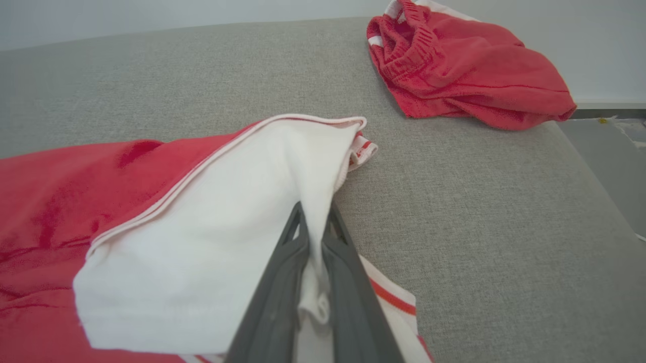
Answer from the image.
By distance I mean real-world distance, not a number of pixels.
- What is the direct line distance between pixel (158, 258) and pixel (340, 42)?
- Looks like 10.9 in.
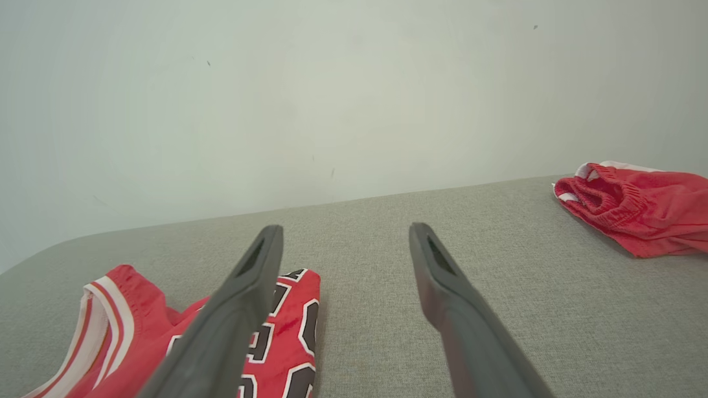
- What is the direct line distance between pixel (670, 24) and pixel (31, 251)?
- Looks like 58.8 in.
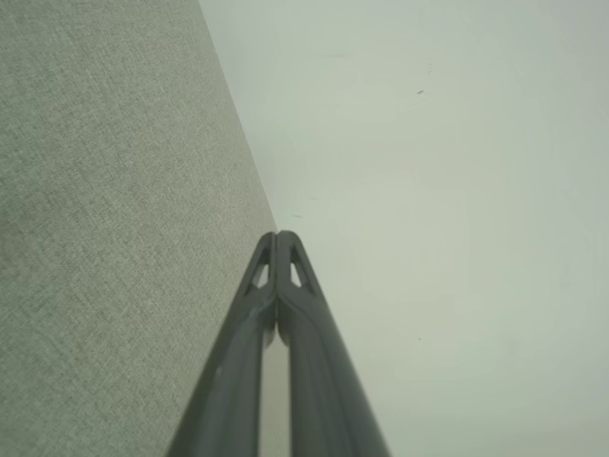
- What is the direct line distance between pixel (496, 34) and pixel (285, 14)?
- Looks like 10.2 in.
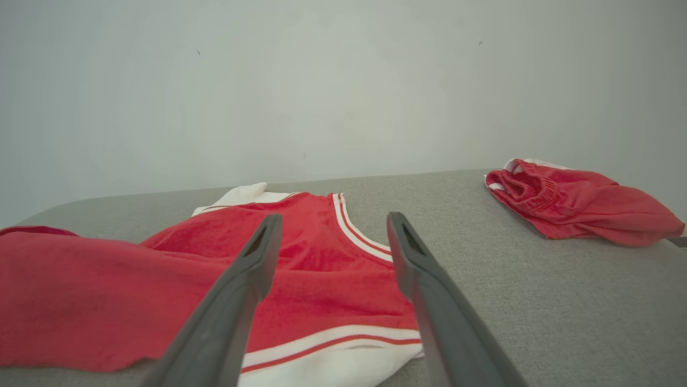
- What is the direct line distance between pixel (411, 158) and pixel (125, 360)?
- Looks like 23.1 in.
